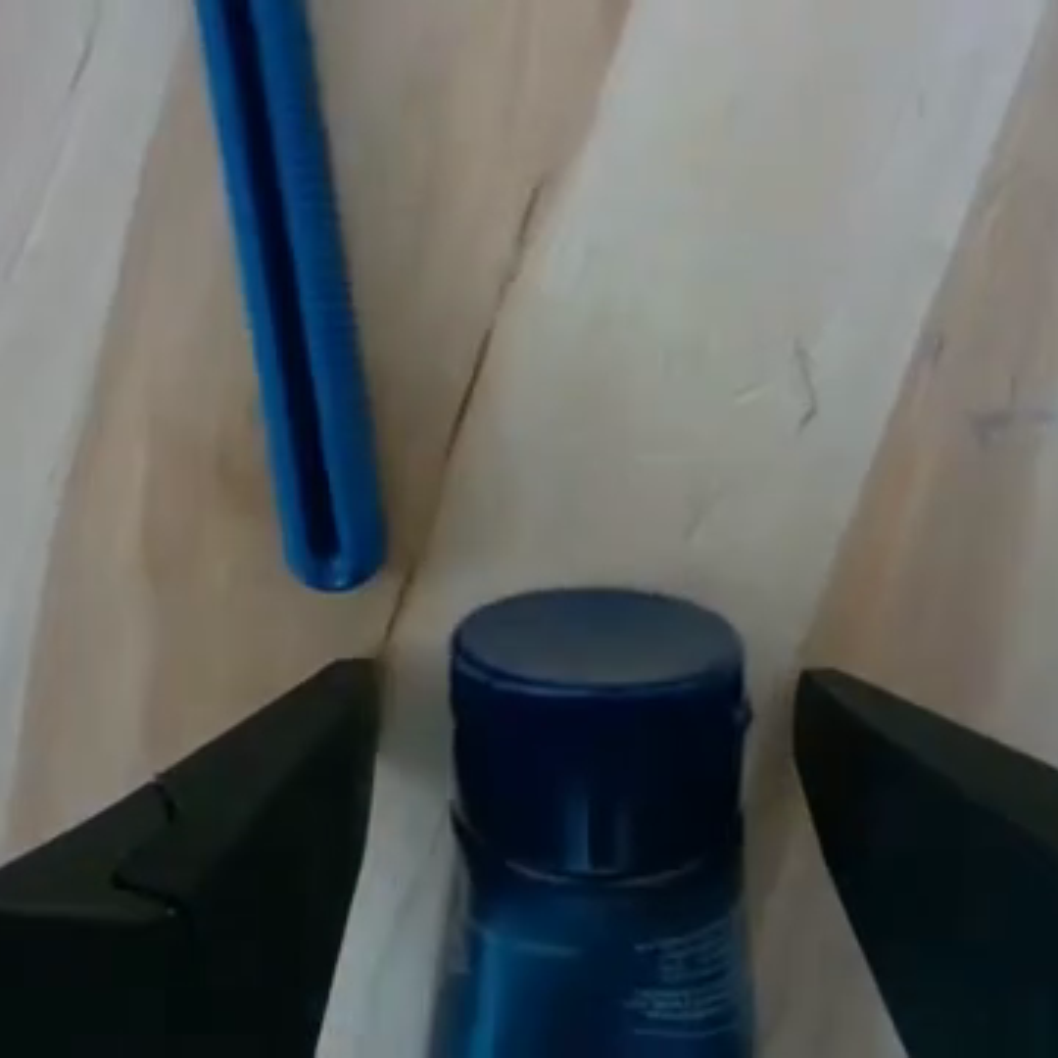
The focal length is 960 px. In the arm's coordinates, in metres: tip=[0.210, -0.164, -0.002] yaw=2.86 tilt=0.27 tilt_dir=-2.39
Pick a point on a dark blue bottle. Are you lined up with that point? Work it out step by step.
Dark blue bottle: at (601, 794)
Spot straight below the gripper: (590, 704)
Error right in the picture ~ -0.004 m
Error up in the picture ~ -0.001 m
Picture right, in the arm's axes = (cos(yaw), sin(yaw)) = (cos(2.86), sin(2.86)) = (-0.961, 0.278)
Picture up, in the arm's axes = (-sin(yaw), cos(yaw)) = (-0.278, -0.961)
Move = error right * picture right + error up * picture up = -0.004 * (-0.961, 0.278) + (-0.001) * (-0.278, -0.961) = (0.004, 0.000) m
New position = tip + move = (0.210, -0.164) + (0.004, 0.000) = (0.214, -0.164) m
Length of the move = sqrt(0.004**2 + 0.000**2) = 0.004 m
Lined up (within 0.02 m)? 0.004 < 0.02, so yes
